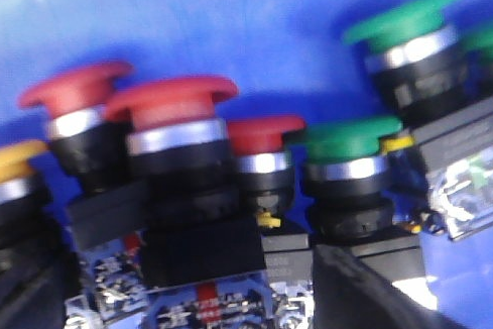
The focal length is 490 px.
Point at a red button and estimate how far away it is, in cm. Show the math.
Position in the image: (85, 87)
Edges: (22, 107), (129, 72)
Span in pixels = sqrt((129 - 22)^2 + (107 - 72)^2) = 113 px
Actual span: about 3.4 cm
Distance from the camera = focal length * actual span / span in pixels = 490 * 3.4 / 113 = 14.7 cm
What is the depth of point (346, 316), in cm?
9.7
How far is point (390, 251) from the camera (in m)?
0.157
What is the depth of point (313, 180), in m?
0.159
